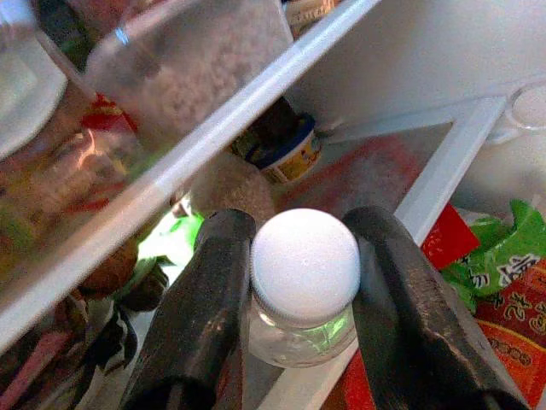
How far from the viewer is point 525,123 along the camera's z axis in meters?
0.262

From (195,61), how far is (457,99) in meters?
0.239

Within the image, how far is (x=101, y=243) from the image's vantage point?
89 mm

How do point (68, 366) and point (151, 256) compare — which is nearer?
point (68, 366)

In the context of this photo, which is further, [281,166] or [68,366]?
[281,166]

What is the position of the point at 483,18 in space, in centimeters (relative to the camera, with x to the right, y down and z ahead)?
(15.0, -13.6, 25.0)

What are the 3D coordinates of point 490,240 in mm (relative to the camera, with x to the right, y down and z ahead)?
(192, 31, 308)

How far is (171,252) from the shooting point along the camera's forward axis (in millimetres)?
389

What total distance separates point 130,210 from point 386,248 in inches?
2.53

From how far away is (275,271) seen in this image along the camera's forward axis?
81 millimetres

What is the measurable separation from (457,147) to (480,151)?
34mm

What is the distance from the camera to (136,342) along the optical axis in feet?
1.035

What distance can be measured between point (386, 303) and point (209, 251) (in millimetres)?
38

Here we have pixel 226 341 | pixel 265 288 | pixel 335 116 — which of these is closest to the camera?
pixel 226 341

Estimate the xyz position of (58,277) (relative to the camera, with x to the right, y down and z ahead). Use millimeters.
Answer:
(-57, 18, 89)

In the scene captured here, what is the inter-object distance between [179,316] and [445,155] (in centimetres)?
27.9

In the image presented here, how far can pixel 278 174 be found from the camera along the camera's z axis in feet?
1.376

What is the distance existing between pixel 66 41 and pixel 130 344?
0.247 m

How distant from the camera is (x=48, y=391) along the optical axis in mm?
267

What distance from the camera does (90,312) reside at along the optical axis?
0.299 m

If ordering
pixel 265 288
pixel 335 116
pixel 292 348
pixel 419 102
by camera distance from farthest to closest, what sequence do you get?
1. pixel 335 116
2. pixel 419 102
3. pixel 292 348
4. pixel 265 288

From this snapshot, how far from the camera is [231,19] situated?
19.1cm

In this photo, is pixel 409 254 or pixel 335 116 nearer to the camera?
pixel 409 254
